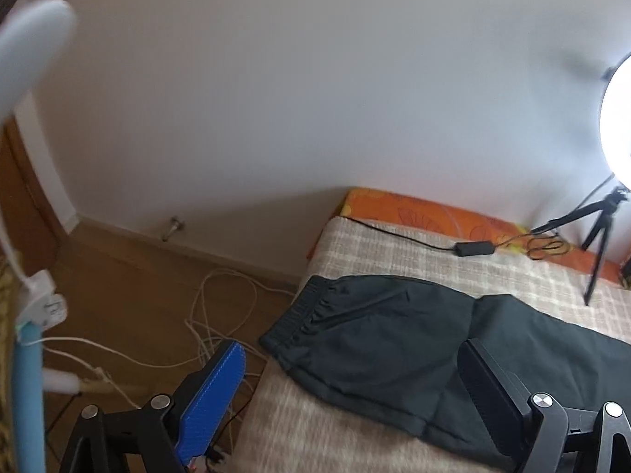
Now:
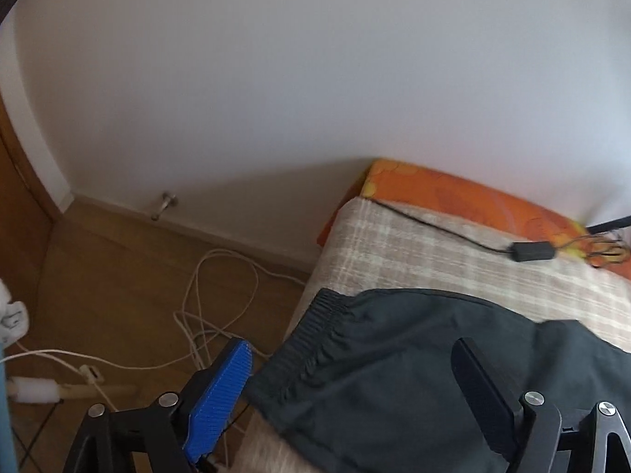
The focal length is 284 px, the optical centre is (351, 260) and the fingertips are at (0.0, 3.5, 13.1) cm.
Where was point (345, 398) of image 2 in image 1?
[331, 345]
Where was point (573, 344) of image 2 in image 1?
[507, 311]
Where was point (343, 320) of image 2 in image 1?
[328, 293]
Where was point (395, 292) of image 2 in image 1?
[364, 277]
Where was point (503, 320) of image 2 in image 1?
[446, 295]
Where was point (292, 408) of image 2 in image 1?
[295, 351]
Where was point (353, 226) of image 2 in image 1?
[335, 236]
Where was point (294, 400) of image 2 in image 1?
[297, 344]
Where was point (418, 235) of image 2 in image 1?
[382, 240]
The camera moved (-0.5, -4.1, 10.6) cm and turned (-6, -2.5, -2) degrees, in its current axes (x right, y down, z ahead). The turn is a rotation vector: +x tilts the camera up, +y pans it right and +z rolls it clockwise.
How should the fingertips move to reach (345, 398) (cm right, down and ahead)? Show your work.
Same point in image 1: (331, 345)
Lens distortion: too large to triangulate
Depth: about 17.6 cm
Right of the camera: about -0.4 cm
Down from the camera: about 9.3 cm
Offset = (right, down, depth) - fingertips = (-0.4, 9.3, 17.6) - (0.0, 3.5, 13.1) = (-0.4, 5.8, 4.5) cm
If I closed now, would that point be between the fingertips? no
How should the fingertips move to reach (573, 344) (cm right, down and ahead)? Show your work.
Same point in image 1: (507, 311)
Lens distortion: too large to triangulate
Depth: about 20.1 cm
Right of the camera: about 21.2 cm
Down from the camera: about 8.0 cm
Offset = (right, down, depth) - fingertips = (21.2, 8.0, 20.1) - (0.0, 3.5, 13.1) = (21.2, 4.5, 7.0) cm
If I closed now, would that point be between the fingertips? no
